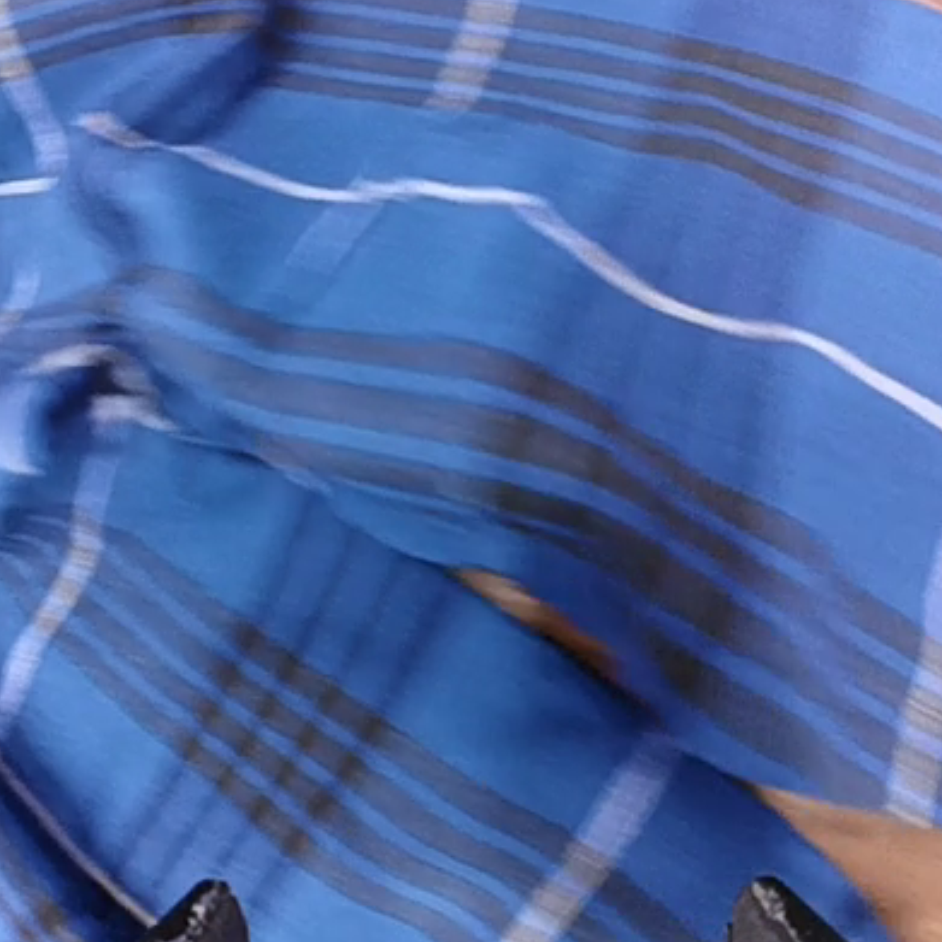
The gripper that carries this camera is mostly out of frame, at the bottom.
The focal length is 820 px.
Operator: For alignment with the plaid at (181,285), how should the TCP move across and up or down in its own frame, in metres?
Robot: left 0.064 m, up 0.063 m
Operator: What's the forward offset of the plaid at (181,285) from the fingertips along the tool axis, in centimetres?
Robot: 10.3 cm
